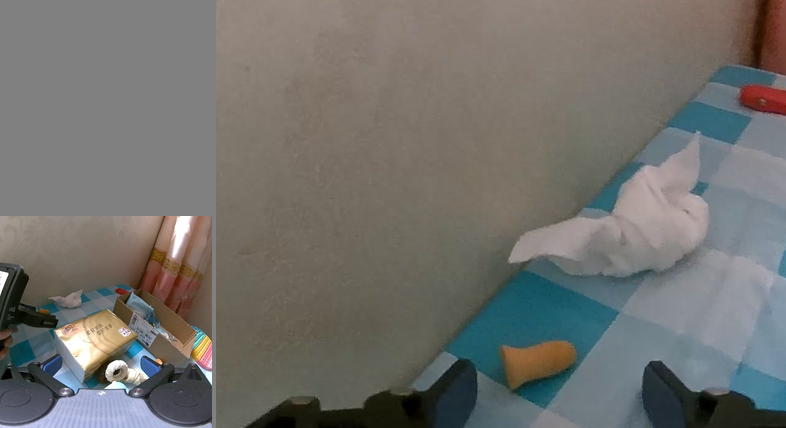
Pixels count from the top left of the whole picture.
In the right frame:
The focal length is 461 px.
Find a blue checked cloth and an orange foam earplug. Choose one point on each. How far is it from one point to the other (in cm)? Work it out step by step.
Blue checked cloth: at (764, 316), depth ≈ 18.7 cm
Orange foam earplug: at (539, 362), depth ≈ 16.8 cm
Offset across the image ≈ 9.9 cm
Depth offset = 18.7 - 16.8 = 1.9 cm
Straight-line distance = √(offset across the image² + depth offset²) = √(9.9² + 1.9²) = 10.1 cm
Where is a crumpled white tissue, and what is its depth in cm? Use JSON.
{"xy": [629, 223], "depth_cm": 19.7}
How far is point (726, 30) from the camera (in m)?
0.388
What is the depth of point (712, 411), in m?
0.100
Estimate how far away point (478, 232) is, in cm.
18.5
